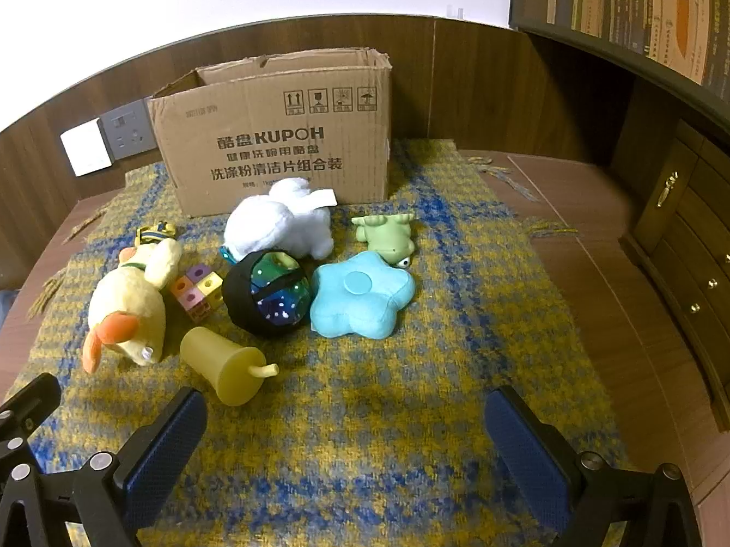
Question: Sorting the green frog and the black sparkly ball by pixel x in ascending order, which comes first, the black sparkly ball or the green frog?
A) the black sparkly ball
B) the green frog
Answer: A

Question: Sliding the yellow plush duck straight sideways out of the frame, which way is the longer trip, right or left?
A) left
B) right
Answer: B

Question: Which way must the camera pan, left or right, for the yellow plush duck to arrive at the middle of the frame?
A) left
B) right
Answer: A

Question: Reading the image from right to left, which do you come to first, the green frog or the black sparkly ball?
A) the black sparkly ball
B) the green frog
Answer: B

